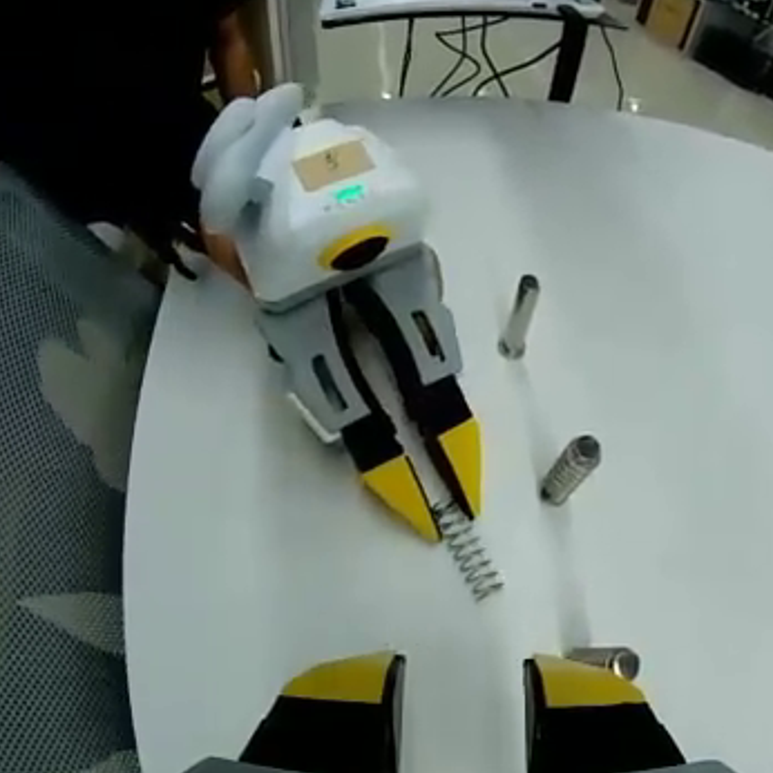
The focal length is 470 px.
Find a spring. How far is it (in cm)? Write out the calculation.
Location: (459, 532)
Opposite edges: (442, 505), (490, 593)
Size in the image = sqrt((490 - 442)^2 + (593 - 505)^2) = 100 px
Real size: about 5.0 cm
Distance from the camera = focal length * real size / size in the image = 470 * 5.0 / 100 = 23.5 cm
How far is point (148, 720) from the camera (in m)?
0.177
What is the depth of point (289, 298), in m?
0.174
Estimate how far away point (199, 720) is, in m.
0.182
